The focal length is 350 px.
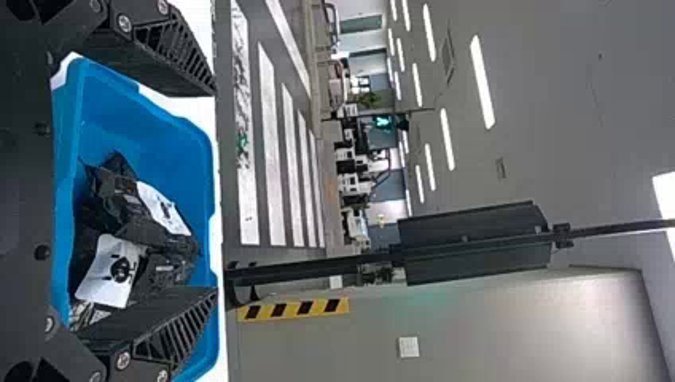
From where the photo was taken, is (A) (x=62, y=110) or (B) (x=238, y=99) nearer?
(A) (x=62, y=110)

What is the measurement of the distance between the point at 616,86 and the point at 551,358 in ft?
6.003

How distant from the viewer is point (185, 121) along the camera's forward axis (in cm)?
46.0

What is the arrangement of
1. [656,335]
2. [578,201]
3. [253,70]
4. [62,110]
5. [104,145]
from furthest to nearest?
[253,70]
[578,201]
[656,335]
[104,145]
[62,110]

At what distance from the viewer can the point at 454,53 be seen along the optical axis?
558.6 cm

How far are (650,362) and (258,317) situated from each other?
8.195ft

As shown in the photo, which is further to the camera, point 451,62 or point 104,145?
point 451,62

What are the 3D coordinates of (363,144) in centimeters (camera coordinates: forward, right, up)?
(805.3, 48.3, 105.6)

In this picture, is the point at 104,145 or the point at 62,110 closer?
the point at 62,110

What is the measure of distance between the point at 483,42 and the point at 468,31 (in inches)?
20.69

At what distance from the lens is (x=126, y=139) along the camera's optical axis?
44.1cm

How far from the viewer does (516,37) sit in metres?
3.535

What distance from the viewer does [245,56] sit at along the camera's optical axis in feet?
10.752

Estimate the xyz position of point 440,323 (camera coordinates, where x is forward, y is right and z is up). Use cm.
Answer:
(229.0, 64.6, -89.5)

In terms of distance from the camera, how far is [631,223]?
5.170ft

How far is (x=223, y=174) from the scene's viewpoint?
2511mm

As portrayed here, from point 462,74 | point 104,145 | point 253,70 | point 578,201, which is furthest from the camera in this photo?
point 462,74

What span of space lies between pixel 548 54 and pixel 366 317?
2723 millimetres

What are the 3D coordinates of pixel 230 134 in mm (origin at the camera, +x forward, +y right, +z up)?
(2702, -883, 431)

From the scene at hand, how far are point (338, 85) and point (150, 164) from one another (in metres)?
7.564

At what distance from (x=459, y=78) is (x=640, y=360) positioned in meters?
4.463

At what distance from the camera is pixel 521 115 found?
3.650 m

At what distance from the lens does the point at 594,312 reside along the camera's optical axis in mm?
2194
